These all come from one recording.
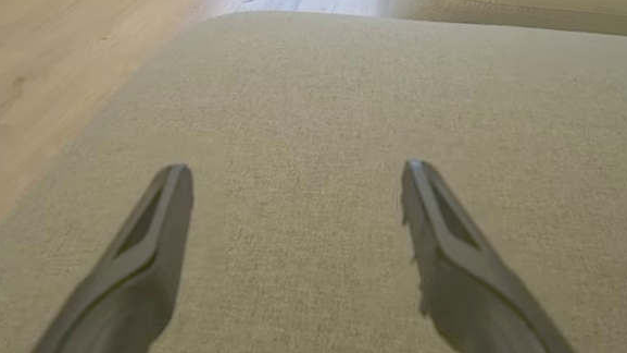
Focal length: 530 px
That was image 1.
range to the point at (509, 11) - 667 mm
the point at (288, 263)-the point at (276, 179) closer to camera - the point at (288, 263)
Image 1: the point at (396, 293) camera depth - 245 mm
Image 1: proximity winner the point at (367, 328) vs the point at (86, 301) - the point at (86, 301)
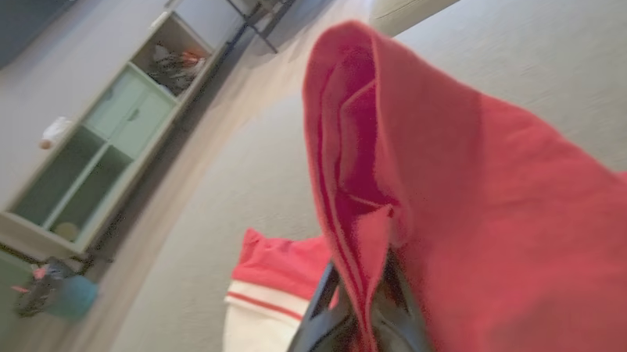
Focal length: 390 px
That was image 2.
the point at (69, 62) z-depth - 2452 mm
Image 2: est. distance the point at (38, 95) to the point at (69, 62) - 278 mm
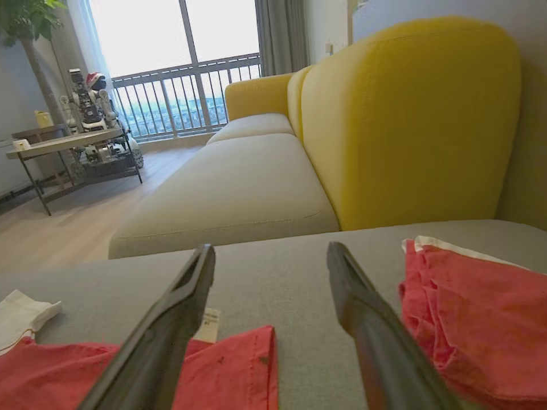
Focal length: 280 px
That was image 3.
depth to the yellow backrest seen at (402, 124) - 507 mm
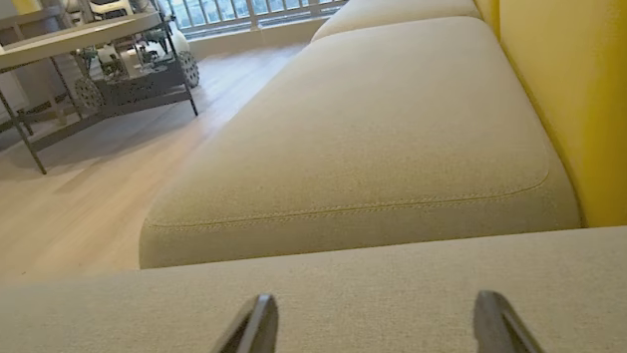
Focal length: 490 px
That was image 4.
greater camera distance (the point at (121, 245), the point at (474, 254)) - the point at (121, 245)
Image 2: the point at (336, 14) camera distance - 1946 mm
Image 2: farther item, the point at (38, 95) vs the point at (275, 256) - the point at (38, 95)
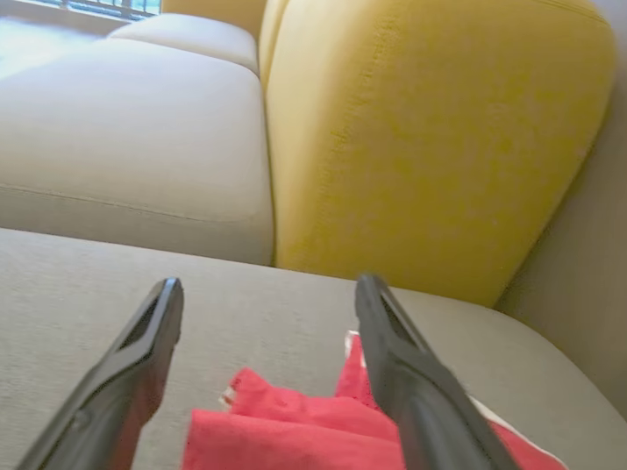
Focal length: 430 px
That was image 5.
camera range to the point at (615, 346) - 493 mm
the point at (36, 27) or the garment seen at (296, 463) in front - the garment seen at (296, 463)
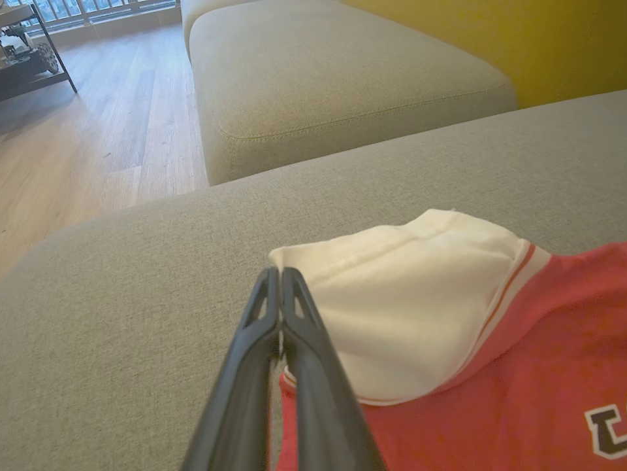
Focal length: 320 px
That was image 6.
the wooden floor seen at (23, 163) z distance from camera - 1140 mm
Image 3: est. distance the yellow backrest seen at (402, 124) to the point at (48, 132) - 3194 mm
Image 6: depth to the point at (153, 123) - 1290 mm
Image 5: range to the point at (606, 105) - 496 mm
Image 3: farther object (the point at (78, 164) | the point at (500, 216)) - the point at (78, 164)
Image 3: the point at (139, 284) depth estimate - 390 mm
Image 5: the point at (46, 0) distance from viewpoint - 3135 mm
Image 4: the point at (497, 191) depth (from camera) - 561 mm
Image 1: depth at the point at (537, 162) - 309 mm
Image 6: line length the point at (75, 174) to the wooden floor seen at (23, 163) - 326 mm
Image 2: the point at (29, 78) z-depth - 2304 mm
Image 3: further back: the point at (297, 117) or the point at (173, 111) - the point at (173, 111)
